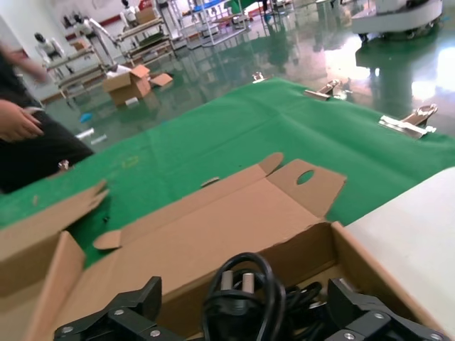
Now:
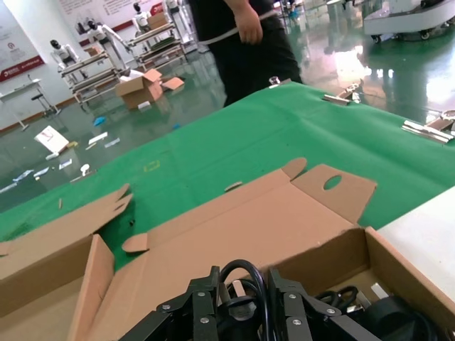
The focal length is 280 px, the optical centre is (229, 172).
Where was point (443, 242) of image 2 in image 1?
[411, 236]
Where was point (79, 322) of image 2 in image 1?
[37, 322]
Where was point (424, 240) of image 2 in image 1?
[393, 235]
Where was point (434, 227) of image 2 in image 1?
[403, 222]
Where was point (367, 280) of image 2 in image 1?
[333, 276]
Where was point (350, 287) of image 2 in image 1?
[315, 283]
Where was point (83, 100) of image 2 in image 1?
[69, 96]
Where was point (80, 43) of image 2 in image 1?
[66, 37]
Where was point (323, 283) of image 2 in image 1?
[290, 279]
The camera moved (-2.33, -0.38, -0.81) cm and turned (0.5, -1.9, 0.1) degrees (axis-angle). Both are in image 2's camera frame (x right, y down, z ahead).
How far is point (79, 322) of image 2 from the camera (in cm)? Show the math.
Same point in image 1: (37, 322)
Lens distortion: small
Corrected for the turn = (37, 322) rotated by (-0.5, 1.9, -0.1) degrees = (50, 322)
Shift in x = 50 - 79 = -29 px
Pixels from centre = 50 - 229 = -179 px
Depth = (focal length * move right - pixels from centre * move ahead) / shift = (280 * (-2.33) - (-179) * (-0.81)) / (-29) = (-652.4 - 144.99) / (-29) = -797.39 / (-29) = 27.5 cm
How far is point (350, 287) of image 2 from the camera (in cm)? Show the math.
Same point in image 1: (315, 283)
Lens distortion: small
Corrected for the turn = (315, 283) rotated by (-0.5, 1.9, -0.1) degrees = (326, 287)
Shift in x = 326 - 350 = -24 px
Pixels from centre = 326 - 229 = 97 px
Depth = (focal length * move right - pixels from centre * move ahead) / shift = (280 * (-2.33) - 97 * (-0.81)) / (-24) = (-652.4 - (-78.57)) / (-24) = -573.83 / (-24) = 23.9 cm
